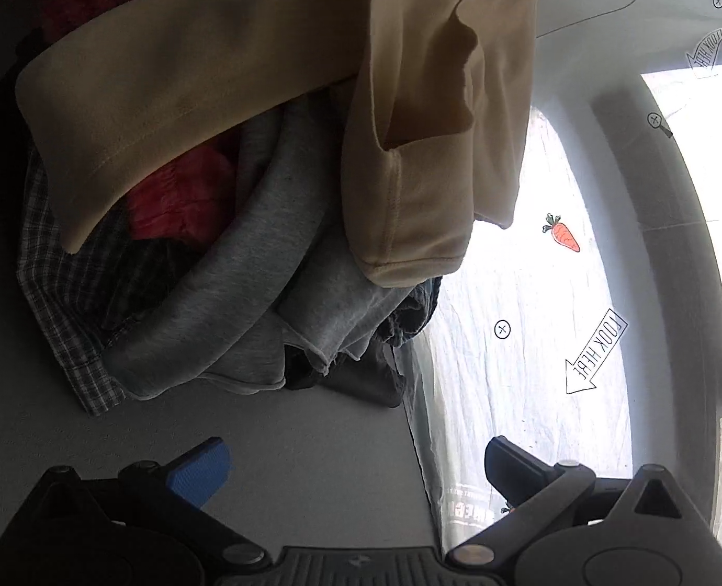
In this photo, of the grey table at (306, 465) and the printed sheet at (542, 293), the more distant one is the printed sheet.
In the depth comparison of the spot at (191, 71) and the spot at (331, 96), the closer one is the spot at (191, 71).
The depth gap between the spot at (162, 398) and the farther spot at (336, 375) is 192mm.
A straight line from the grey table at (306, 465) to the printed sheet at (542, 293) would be 418mm long.
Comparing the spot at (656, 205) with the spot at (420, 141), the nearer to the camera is the spot at (420, 141).
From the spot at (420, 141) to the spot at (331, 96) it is 48mm.
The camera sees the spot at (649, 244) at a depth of 454mm.
